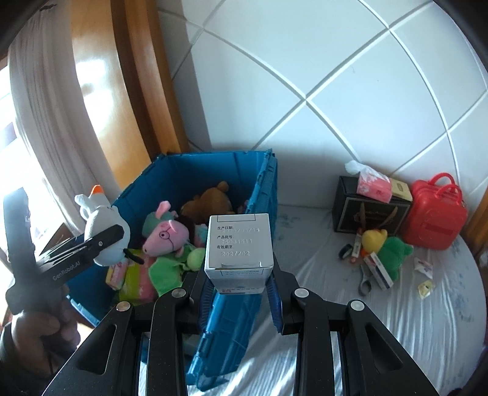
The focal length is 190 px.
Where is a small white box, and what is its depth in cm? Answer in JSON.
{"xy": [239, 247], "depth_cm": 9.1}
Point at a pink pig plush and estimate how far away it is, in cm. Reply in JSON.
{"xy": [166, 236], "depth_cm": 41.3}
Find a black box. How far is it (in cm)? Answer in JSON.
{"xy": [366, 213], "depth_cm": 51.9}
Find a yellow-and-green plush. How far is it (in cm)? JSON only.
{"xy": [387, 247], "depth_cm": 43.7}
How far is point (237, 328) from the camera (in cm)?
21.7
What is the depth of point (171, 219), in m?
0.498
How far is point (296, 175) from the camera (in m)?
0.676
